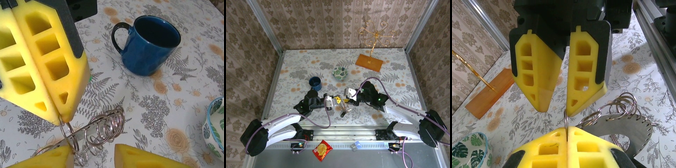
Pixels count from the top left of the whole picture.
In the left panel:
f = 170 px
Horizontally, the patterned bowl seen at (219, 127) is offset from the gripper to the right.
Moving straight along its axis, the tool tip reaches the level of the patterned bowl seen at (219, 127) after 17.4 cm.
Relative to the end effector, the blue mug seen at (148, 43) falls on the right.
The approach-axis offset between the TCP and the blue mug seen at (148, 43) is 21.4 cm.
